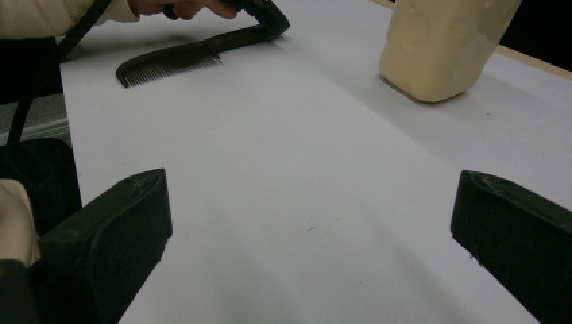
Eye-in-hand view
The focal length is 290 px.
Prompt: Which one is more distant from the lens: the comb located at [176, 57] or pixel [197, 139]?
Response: the comb located at [176, 57]

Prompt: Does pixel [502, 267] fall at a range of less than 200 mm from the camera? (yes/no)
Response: yes

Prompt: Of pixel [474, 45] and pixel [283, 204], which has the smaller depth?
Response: pixel [283, 204]

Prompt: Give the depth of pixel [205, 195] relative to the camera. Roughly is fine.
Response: 199 mm

